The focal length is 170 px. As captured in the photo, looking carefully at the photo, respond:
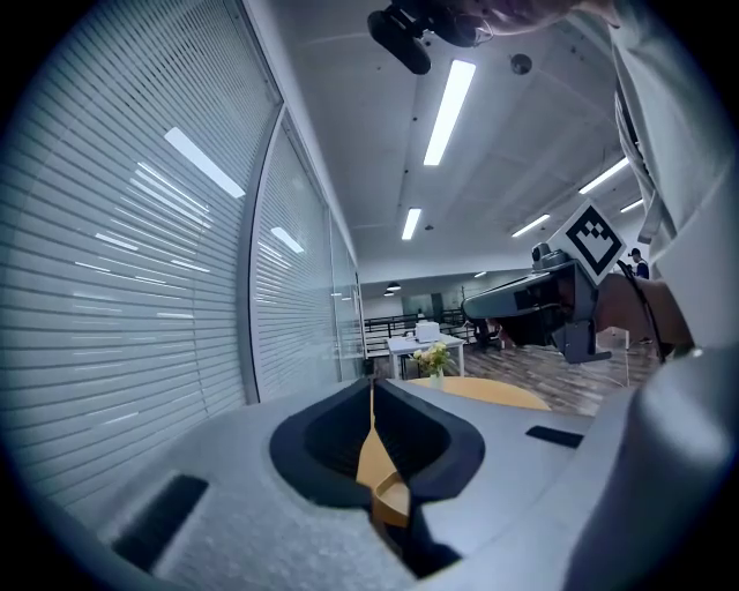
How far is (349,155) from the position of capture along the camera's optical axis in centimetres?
219.5

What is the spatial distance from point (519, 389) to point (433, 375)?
0.492 metres

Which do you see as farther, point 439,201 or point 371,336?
point 371,336

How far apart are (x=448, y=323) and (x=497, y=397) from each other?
4626 mm

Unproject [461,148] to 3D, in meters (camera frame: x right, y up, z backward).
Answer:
(1.500, 2.394, -2.131)

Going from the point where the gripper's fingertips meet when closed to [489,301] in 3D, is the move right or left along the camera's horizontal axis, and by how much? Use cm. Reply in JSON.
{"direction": "right", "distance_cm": 12.2}

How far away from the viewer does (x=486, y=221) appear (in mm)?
4398

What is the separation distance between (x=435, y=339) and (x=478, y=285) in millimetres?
4112

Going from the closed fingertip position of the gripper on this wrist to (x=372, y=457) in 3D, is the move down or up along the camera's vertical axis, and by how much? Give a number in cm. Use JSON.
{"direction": "down", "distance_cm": 51.2}

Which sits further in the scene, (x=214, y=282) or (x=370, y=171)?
(x=370, y=171)

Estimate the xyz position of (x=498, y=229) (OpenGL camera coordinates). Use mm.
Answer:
(4085, 2100, -4576)

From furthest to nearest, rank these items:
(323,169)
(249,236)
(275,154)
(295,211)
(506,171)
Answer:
(506,171), (323,169), (295,211), (275,154), (249,236)

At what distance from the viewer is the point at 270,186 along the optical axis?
0.623 meters

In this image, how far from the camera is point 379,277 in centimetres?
474.9

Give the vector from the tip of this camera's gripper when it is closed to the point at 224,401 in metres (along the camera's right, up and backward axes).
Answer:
(-0.376, -0.217, -0.218)

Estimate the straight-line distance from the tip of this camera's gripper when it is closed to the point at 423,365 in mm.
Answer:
764

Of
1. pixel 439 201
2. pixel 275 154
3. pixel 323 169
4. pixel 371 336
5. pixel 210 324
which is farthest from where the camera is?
pixel 371 336

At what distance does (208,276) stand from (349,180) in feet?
10.198

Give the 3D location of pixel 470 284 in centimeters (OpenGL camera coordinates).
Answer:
(337.5, 36.2, -530.7)

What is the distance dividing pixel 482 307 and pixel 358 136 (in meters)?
2.790

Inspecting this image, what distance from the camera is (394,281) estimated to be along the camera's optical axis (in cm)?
482.7

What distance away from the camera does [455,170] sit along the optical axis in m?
2.637

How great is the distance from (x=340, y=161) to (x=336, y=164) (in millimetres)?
88

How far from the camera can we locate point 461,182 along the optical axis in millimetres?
2955

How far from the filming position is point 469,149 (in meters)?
2.127

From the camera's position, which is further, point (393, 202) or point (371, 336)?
point (371, 336)

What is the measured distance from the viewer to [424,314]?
5.277 m
